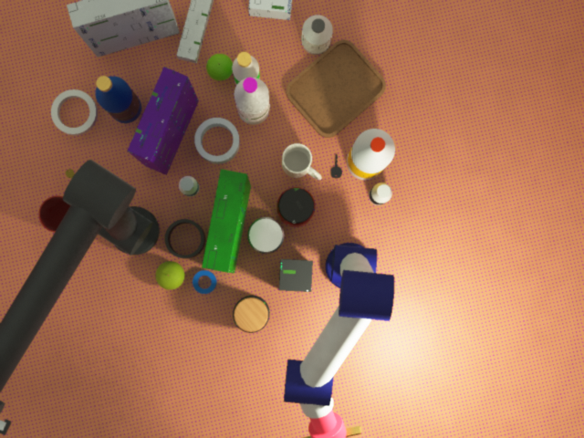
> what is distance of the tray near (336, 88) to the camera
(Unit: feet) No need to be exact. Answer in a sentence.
Relative to the camera, the tray near (336, 88) sits at a depth of 8 ft.
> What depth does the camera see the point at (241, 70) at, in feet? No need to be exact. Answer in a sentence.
The point at (241, 70) appears at a camera distance of 7 ft.
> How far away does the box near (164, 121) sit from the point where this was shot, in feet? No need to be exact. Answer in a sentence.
From the lens, the box near (164, 121) is about 7 ft away.
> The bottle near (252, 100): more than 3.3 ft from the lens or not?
Yes
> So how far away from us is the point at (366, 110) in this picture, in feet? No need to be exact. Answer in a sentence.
The distance from the camera to the point at (366, 110) is 8 ft.
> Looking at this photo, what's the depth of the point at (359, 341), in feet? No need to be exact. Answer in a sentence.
The estimated depth of the point at (359, 341) from the camera is 8 ft.
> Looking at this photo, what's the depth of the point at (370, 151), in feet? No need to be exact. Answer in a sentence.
The image puts the point at (370, 151) at a depth of 7 ft.
